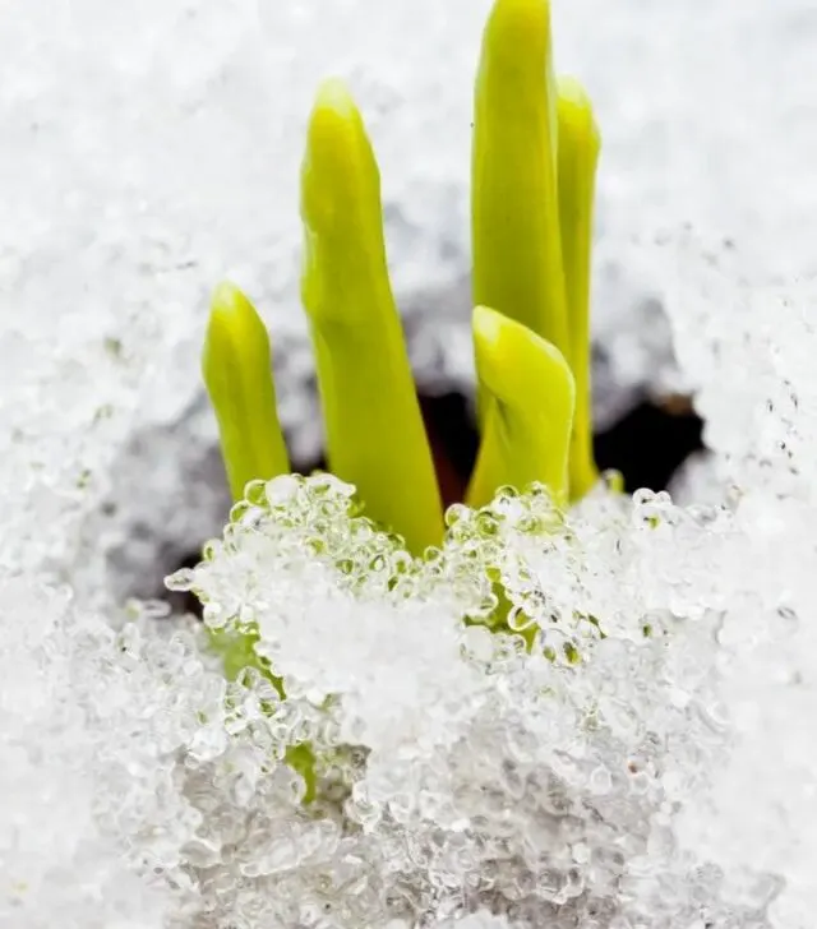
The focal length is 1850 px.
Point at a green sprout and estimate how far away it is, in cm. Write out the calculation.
Pixel: (243, 391)
Edge pixels: (225, 283), (243, 495)
Size in pixels = sqrt((243 - 225)^2 + (495 - 283)^2) = 213 px
Physical size: about 2.8 cm
Distance = focal length * physical size / size in pixels = 1850 * 2.8 / 213 = 24.3 cm
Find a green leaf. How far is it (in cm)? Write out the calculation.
Pixel: (363, 329)
Edge pixels: (321, 88), (412, 548)
Size in pixels = sqrt((412 - 321)^2 + (548 - 88)^2) = 469 px
Physical size: about 5.9 cm
Distance = focal length * physical size / size in pixels = 1850 * 5.9 / 469 = 23.3 cm
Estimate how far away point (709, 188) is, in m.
0.294
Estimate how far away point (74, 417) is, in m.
0.278
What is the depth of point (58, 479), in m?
0.273
